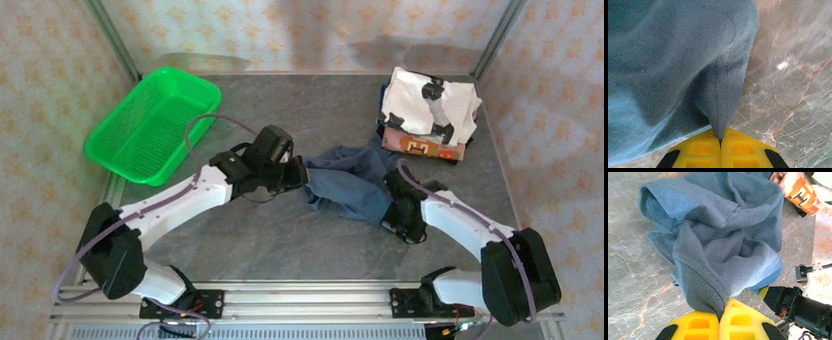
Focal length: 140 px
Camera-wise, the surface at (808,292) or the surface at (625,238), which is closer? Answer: The surface at (625,238)
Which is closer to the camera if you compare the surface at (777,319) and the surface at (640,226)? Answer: The surface at (640,226)
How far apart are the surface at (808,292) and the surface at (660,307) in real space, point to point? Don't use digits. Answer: Twenty-eight centimetres
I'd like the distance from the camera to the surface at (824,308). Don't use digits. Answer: Twenty-four centimetres
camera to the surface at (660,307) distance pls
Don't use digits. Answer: Twenty-two centimetres
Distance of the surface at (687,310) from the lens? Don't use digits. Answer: Twenty-four centimetres
